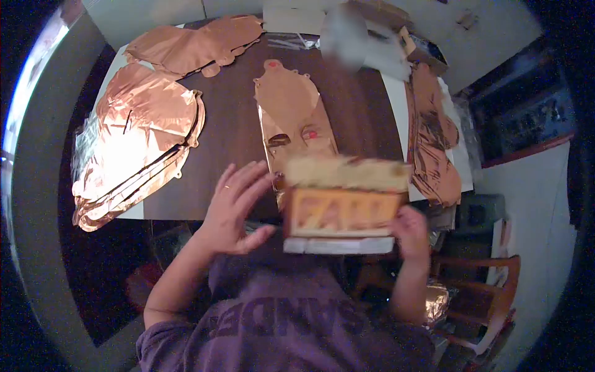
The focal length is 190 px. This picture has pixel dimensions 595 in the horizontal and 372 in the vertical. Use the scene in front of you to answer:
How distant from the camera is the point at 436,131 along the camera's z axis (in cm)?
40.9

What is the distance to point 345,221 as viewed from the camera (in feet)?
0.94

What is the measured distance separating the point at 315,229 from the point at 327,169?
9.5cm

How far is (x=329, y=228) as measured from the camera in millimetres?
289

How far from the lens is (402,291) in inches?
11.88

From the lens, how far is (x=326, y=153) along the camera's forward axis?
0.34 meters

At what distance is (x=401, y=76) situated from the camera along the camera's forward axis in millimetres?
409

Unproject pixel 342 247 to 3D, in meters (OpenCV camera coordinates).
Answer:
(0.081, 0.111, 0.290)

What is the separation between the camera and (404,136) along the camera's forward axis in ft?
1.28

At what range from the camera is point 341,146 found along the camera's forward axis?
1.173ft

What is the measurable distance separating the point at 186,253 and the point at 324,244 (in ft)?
0.72

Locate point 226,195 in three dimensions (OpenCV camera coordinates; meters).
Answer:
(-0.094, 0.022, 0.259)

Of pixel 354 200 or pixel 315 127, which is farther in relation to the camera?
pixel 315 127

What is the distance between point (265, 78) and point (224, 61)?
0.11 meters

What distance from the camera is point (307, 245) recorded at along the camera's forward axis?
0.29m

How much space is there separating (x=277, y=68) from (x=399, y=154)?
1.086 feet

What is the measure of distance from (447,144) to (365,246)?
41.6 centimetres

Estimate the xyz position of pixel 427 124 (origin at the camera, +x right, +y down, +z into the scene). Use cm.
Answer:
(36.6, -15.2, 40.5)

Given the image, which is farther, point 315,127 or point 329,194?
point 315,127

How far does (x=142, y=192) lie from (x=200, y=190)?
13.6 centimetres
